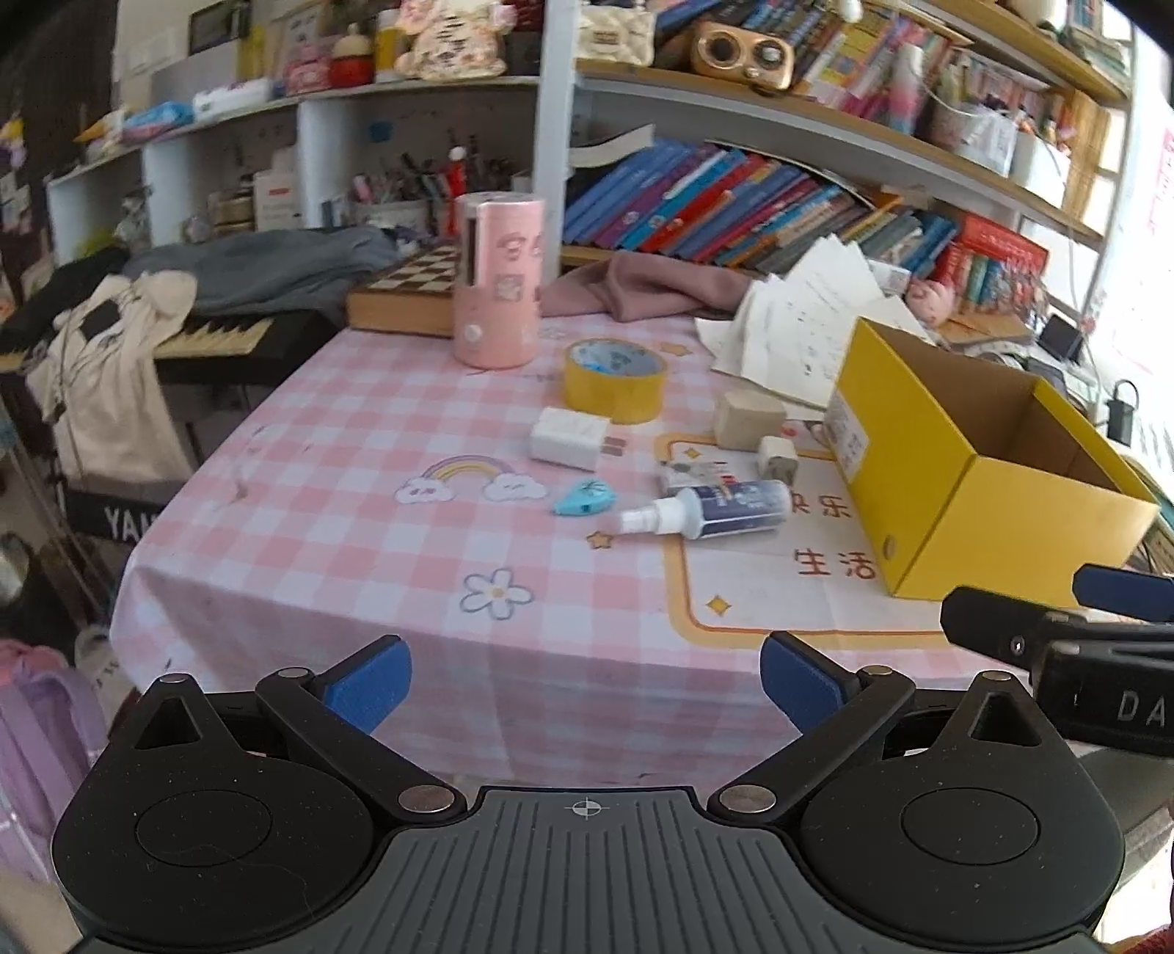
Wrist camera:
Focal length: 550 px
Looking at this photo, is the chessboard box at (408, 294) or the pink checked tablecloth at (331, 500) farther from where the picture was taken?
That's the chessboard box.
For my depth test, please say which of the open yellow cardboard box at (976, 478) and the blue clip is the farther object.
The blue clip is further away.
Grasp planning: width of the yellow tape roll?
Just about 8.6cm.
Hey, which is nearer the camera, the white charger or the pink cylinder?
The white charger.
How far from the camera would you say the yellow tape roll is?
The camera is 43.5cm from the yellow tape roll.
